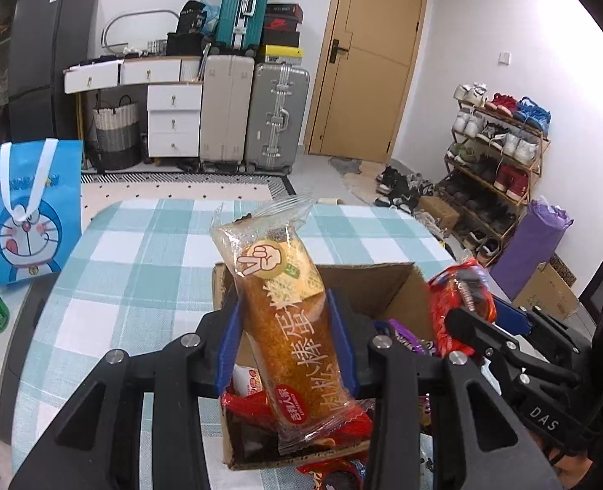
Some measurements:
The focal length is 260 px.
At what distance from the camera does the surface at (483,223) appear? A rough figure will do. Answer in a sentence. -> In camera coordinates, the surface at (483,223) has a depth of 1.7 m.
At what distance from the camera does the surface at (422,186) appear? A rough figure will do. Answer in a sentence. -> In camera coordinates, the surface at (422,186) has a depth of 2.4 m.
At what distance from the camera does the surface at (413,82) appear? A rough figure will do. Answer in a sentence. -> In camera coordinates, the surface at (413,82) has a depth of 2.6 m.
At what distance from the camera does the surface at (414,134) appear? A rough figure will do. Answer in a sentence. -> In camera coordinates, the surface at (414,134) has a depth of 2.9 m.
At what distance from the camera does the surface at (399,78) appear? A rough figure will do. Answer in a sentence. -> In camera coordinates, the surface at (399,78) has a depth of 2.5 m.
At what distance from the camera does the surface at (331,213) appear? A rough figure will do. Answer in a sentence. -> In camera coordinates, the surface at (331,213) has a depth of 0.7 m.
How long would a straight line from the surface at (414,134) to the surface at (422,186) be? A rough figure will do. Answer in a sentence. -> As the crow flies, the surface at (414,134) to the surface at (422,186) is 0.9 m.
Check: the surface at (280,214) nearer than 0.2 m to camera? -> Yes.
